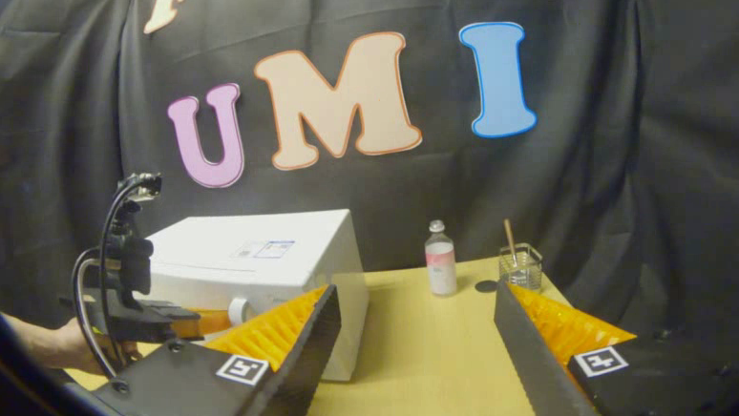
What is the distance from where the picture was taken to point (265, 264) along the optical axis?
39.9 cm

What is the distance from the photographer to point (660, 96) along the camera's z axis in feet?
1.466

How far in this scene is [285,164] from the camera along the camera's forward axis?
2.493 feet

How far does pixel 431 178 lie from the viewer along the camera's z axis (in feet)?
2.367

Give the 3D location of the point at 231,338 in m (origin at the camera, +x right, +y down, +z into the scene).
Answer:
(-0.057, 0.061, 0.104)

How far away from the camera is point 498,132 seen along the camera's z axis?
656mm

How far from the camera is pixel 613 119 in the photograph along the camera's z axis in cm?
57.8

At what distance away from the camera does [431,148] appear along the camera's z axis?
2.280 ft

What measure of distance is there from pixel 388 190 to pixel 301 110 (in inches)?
12.18

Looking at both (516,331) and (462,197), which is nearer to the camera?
(516,331)

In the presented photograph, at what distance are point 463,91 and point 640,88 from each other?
0.512 m

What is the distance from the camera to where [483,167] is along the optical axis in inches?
27.54

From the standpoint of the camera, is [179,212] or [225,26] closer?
[225,26]

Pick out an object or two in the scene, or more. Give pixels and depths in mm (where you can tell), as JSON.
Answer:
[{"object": "small bottle", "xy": [439, 259], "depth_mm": 629}, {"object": "glass jar", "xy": [522, 265]}]

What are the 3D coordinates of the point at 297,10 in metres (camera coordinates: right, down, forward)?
(-0.212, -0.564, 0.622)

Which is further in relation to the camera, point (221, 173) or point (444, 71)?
point (221, 173)

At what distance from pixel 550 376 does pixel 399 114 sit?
0.677 m

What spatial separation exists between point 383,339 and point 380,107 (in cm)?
57.0
